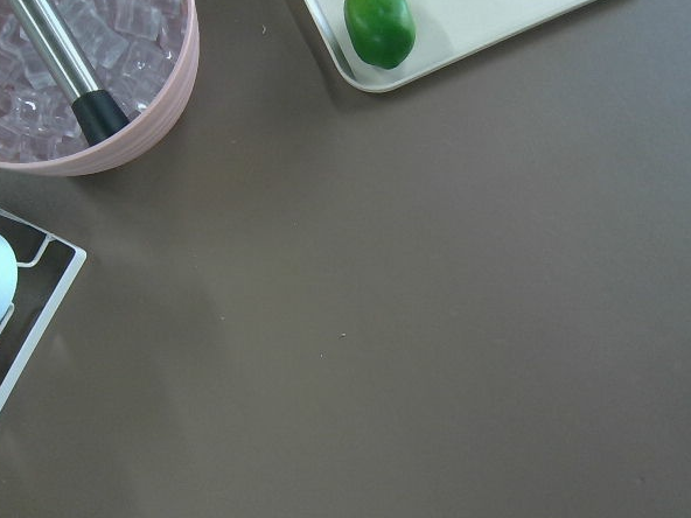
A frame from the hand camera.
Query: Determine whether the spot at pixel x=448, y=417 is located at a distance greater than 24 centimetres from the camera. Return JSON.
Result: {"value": true}
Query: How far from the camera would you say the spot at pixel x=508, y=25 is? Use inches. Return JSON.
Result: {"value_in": 16.6}
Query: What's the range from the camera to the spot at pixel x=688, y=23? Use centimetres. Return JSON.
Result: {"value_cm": 42.0}
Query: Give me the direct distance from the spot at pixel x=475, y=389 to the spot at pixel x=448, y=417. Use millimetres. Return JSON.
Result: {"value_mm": 27}
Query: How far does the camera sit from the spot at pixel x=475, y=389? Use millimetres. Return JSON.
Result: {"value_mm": 382}
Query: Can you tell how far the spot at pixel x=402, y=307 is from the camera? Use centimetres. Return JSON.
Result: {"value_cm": 39.4}
